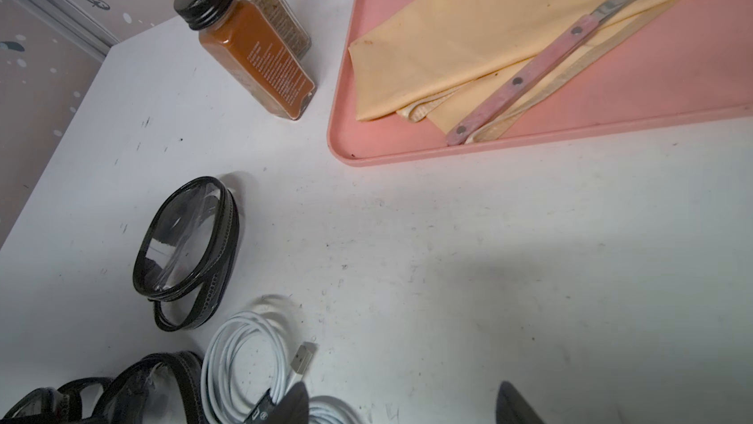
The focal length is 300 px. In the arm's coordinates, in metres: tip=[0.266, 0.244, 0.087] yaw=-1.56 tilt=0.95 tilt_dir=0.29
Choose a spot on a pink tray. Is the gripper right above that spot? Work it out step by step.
Pink tray: pixel (735, 54)
Spot straight below the gripper: (453, 389)
Error right in the picture ≈ 0.170 m
Error up in the picture ≈ 0.159 m
Picture right, in the arm's axes = (cos(yaw), sin(yaw)) = (cos(-1.56), sin(-1.56)) = (0.011, -1.000)
Picture up, in the arm's axes = (-sin(yaw), cos(yaw)) = (1.000, 0.011)
Move = error right * picture right + error up * picture up = 0.170 * (0.011, -1.000) + 0.159 * (1.000, 0.011) = (0.161, -0.168) m
Goal = tip + move = (0.266, 0.244) + (0.161, -0.168) = (0.427, 0.076) m
Length of the move = sqrt(0.161^2 + (-0.168)^2) = 0.233 m
Lined up (within 0.02 m)? 0.233 >= 0.02, so no
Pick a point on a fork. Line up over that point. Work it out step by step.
Fork: pixel (518, 87)
Spot straight below the gripper: (453, 389)
Error right in the picture ≈ 0.057 m
Error up in the picture ≈ 0.164 m
Picture right, in the arm's axes = (cos(yaw), sin(yaw)) = (cos(-1.56), sin(-1.56)) = (0.011, -1.000)
Picture up, in the arm's axes = (-sin(yaw), cos(yaw)) = (1.000, 0.011)
Move = error right * picture right + error up * picture up = 0.057 * (0.011, -1.000) + 0.164 * (1.000, 0.011) = (0.165, -0.055) m
Goal = tip + move = (0.266, 0.244) + (0.165, -0.055) = (0.431, 0.189) m
Length of the move = sqrt(0.165^2 + (-0.055)^2) = 0.174 m
Lined up already (within 0.02 m)? 0.174 >= 0.02, so no
